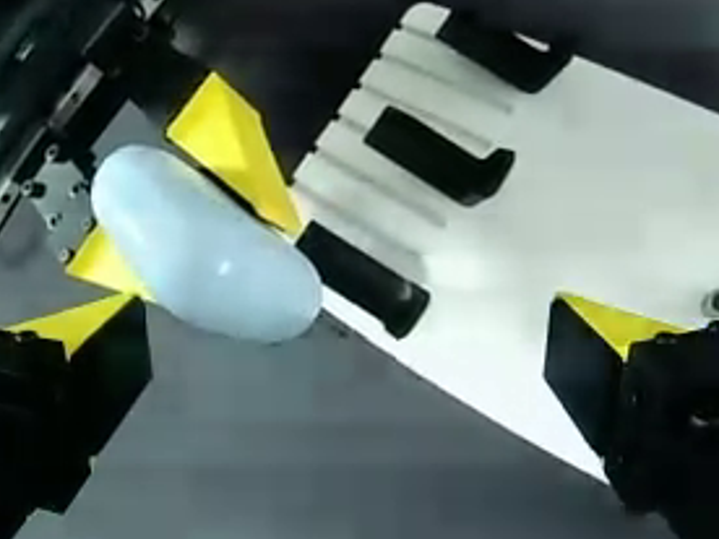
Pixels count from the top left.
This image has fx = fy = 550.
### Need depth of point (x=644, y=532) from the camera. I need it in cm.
Approx. 18.5cm

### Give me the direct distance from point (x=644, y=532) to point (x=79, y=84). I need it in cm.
Approx. 26.7cm

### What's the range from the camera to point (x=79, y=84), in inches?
Approx. 6.2in

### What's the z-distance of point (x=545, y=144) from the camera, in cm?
Approx. 22.8cm

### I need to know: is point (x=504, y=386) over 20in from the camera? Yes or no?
No

